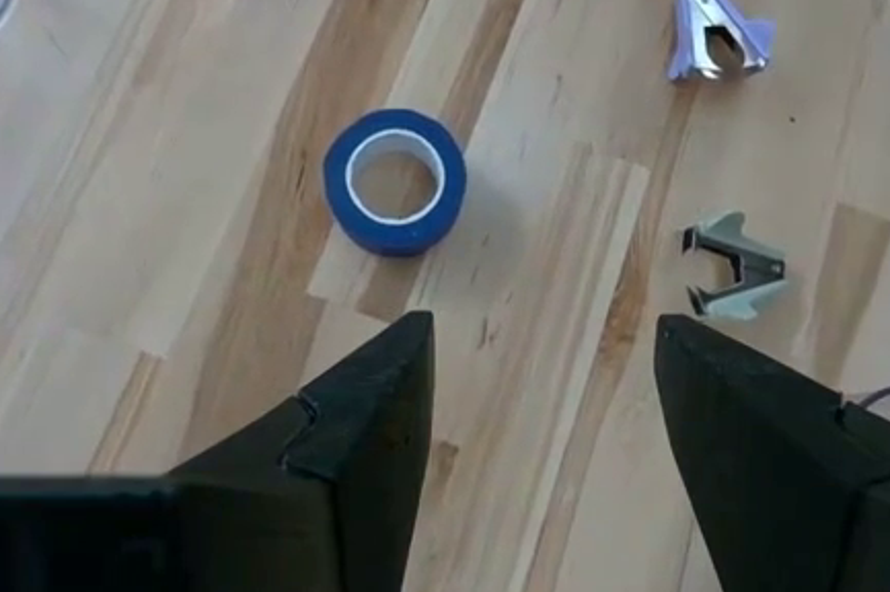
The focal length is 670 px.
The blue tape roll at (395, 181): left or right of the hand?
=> left
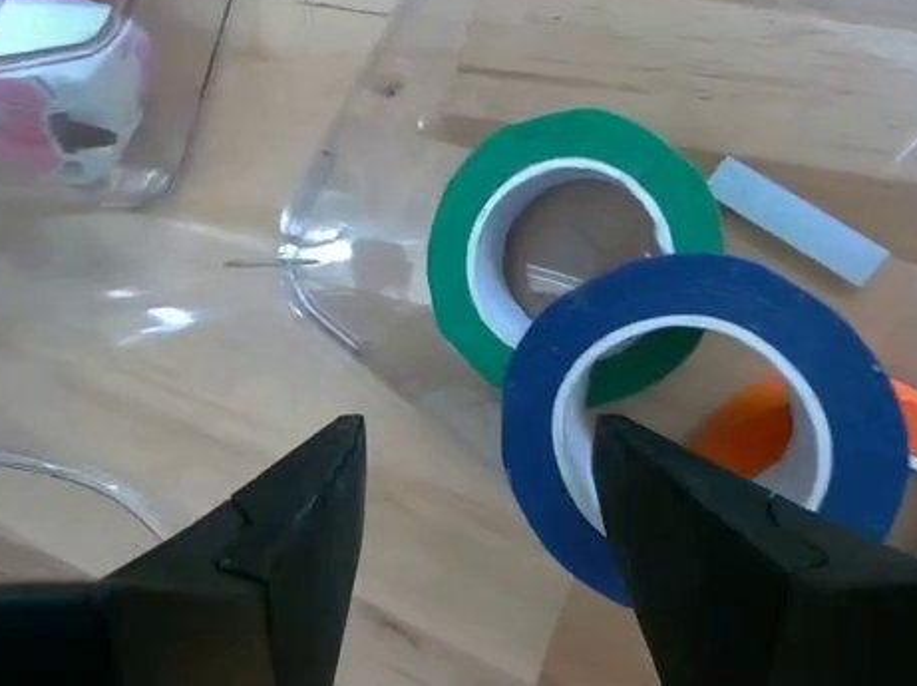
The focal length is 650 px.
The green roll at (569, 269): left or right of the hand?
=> right
